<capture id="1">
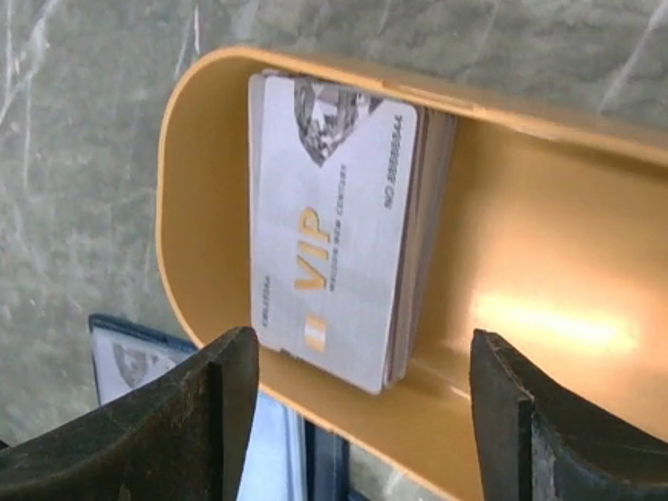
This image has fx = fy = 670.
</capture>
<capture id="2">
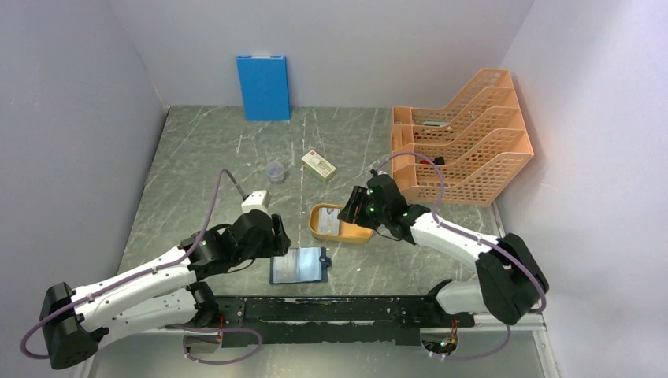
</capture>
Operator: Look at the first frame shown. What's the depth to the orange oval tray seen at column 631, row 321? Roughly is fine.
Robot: 173 millimetres
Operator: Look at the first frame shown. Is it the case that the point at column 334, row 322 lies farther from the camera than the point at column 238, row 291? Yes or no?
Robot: no
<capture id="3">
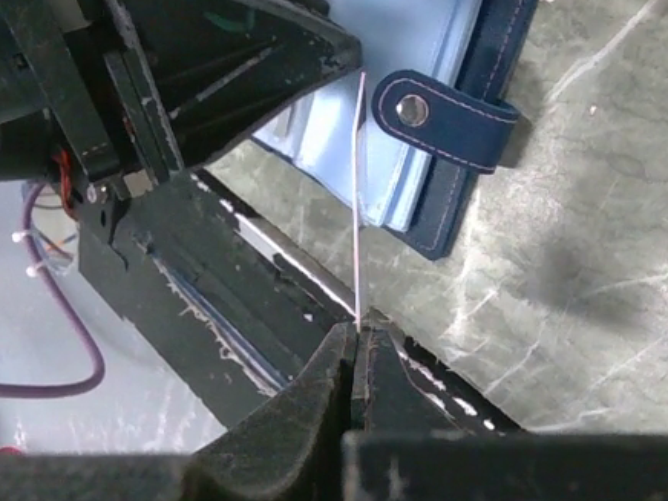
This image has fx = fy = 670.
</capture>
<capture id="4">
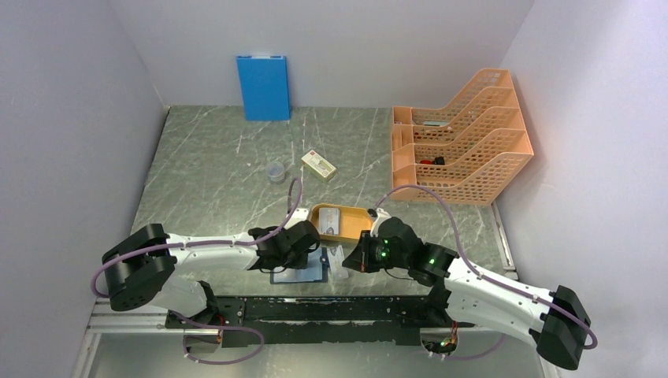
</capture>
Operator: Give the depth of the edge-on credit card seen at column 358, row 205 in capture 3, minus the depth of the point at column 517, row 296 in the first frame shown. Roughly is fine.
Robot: 57 millimetres
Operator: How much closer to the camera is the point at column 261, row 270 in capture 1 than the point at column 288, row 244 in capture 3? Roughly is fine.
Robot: 89 millimetres
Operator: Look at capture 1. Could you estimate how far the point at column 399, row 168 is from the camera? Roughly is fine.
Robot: 174 millimetres
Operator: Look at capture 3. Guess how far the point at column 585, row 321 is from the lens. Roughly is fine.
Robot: 203 millimetres
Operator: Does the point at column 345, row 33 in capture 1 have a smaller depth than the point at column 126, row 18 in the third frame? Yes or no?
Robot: no
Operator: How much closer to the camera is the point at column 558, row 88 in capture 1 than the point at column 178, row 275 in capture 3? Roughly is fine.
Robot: 200 millimetres
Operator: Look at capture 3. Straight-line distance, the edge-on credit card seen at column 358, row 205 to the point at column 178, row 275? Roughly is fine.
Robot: 159 millimetres
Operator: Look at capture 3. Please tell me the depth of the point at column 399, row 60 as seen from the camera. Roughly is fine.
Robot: 227 millimetres
